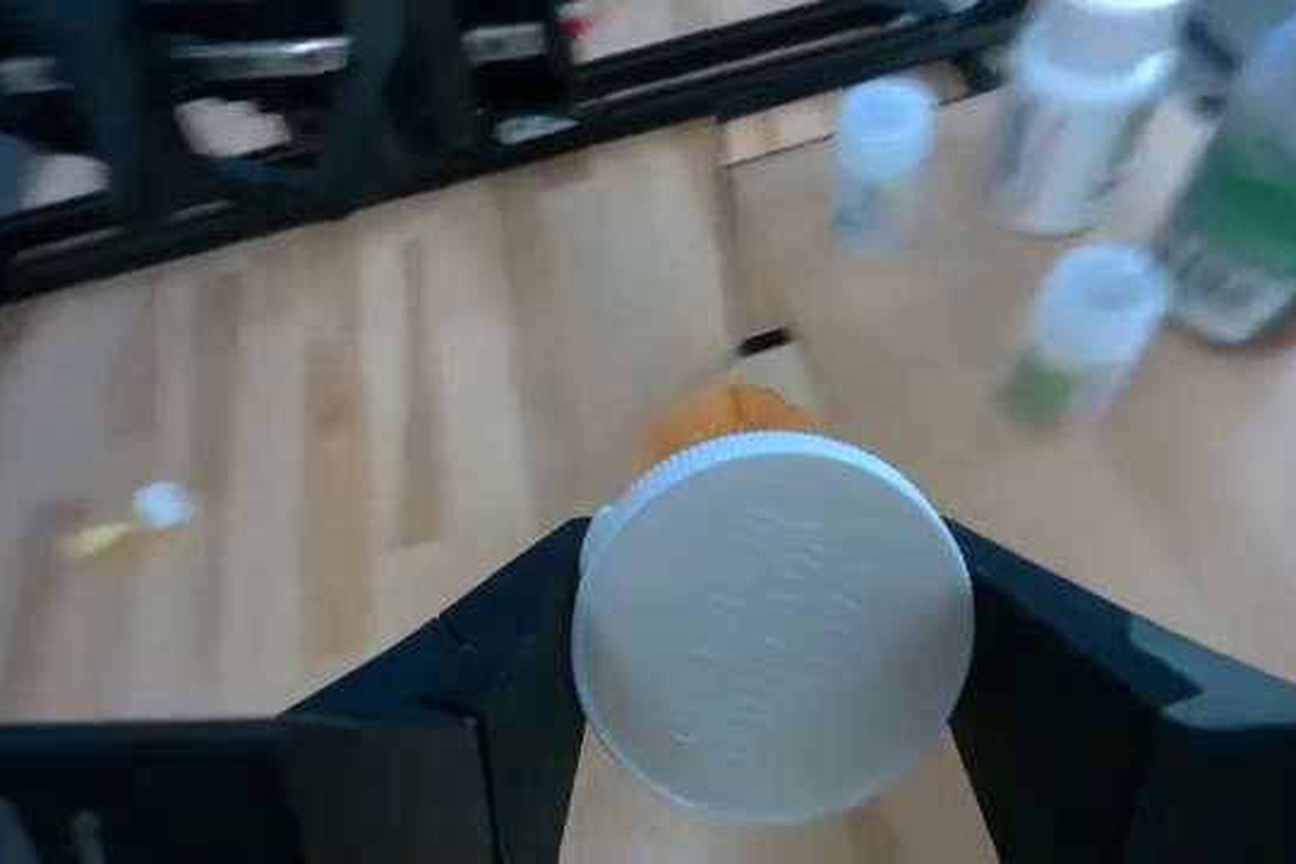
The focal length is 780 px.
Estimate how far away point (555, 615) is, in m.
0.078
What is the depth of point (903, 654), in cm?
8.5
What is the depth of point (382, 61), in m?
0.229
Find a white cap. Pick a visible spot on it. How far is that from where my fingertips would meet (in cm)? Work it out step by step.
Where the fingertips would meet: pixel (779, 556), depth ≈ 10.9 cm
White cap: pixel (766, 610), depth ≈ 8.4 cm
Forward = object depth − fingertip depth = 8.4 − 10.9 = -2.5 cm
Right of the fingertips ≈ -0.4 cm
Down from the fingertips ≈ 0.2 cm
Distance = √(forward² + right² + down²) = √((-2.5)² + (-0.4)² + 0.2²) = 2.5 cm
